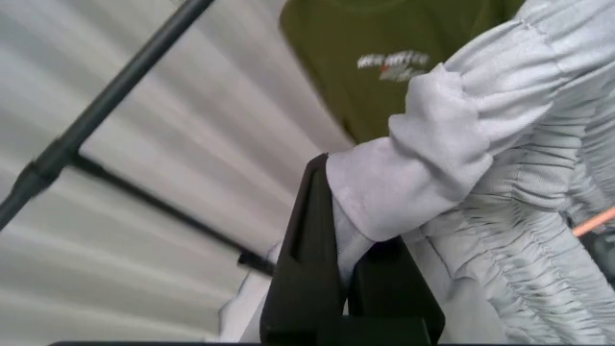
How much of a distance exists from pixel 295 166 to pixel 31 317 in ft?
3.570

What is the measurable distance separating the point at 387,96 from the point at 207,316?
1365 mm

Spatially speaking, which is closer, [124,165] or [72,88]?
[72,88]

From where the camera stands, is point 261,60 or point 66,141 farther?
point 261,60

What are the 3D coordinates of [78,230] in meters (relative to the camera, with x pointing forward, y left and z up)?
(1.019, 0.751, -0.180)

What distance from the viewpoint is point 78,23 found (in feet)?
2.564

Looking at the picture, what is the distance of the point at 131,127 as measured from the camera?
97.6 centimetres

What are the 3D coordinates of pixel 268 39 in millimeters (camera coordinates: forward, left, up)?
(1080, 126, 475)

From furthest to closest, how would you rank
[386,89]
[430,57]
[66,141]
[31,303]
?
[31,303]
[386,89]
[430,57]
[66,141]

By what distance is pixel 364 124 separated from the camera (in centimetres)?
77.5

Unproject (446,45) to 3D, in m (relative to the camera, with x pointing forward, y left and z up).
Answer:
(0.541, -0.249, 0.229)

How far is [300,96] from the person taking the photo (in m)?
1.264

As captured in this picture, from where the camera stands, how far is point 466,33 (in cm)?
50.8

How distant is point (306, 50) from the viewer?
0.634 metres

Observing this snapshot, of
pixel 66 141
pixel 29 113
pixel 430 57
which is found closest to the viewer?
pixel 66 141

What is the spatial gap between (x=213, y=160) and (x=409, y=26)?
87.1cm

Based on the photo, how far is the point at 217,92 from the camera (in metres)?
1.076

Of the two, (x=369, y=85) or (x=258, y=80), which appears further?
(x=258, y=80)

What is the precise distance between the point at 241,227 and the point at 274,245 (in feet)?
0.746

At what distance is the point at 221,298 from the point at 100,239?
0.663m

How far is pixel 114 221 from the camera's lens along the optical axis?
1075mm

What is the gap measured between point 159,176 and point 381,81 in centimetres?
84.5

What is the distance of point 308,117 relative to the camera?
1329 mm
